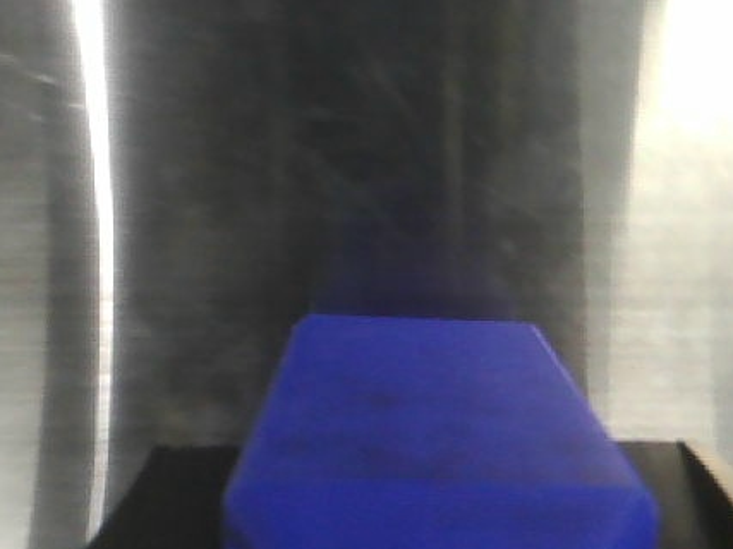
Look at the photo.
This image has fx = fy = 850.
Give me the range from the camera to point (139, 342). about 16.3 centimeters
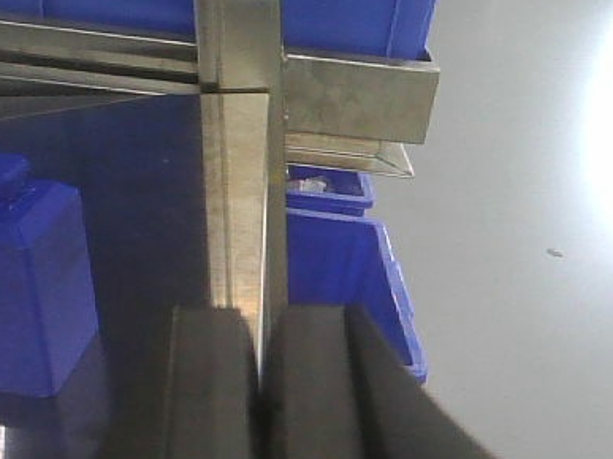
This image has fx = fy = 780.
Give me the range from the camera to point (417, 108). about 63.3 centimeters
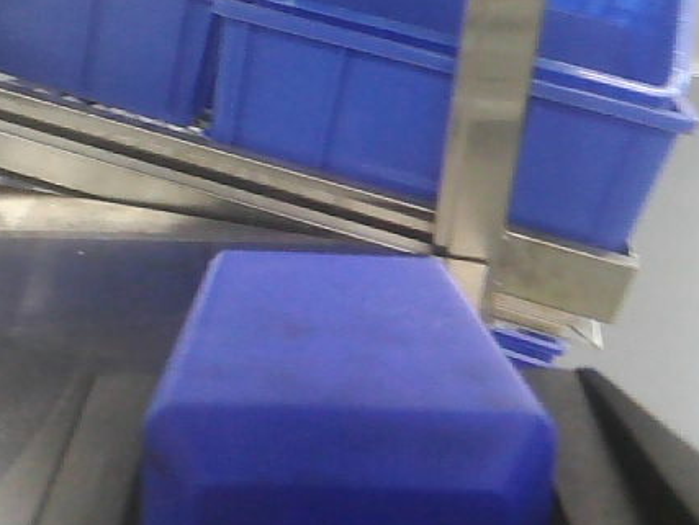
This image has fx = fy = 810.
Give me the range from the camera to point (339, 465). about 7.9 centimeters
